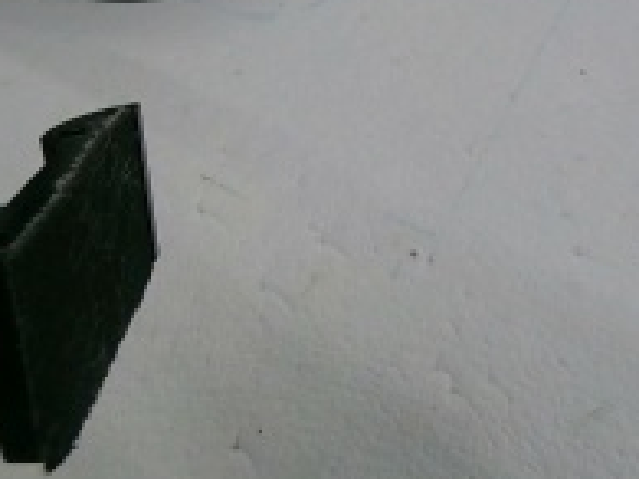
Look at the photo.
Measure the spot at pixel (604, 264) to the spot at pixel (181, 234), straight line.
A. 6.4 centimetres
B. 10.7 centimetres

B

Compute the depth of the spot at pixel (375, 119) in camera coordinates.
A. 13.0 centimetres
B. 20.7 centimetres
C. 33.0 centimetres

B

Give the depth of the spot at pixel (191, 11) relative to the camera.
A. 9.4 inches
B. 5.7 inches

A

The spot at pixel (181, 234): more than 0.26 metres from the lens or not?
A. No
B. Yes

A

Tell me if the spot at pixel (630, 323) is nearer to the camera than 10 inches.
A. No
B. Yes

B

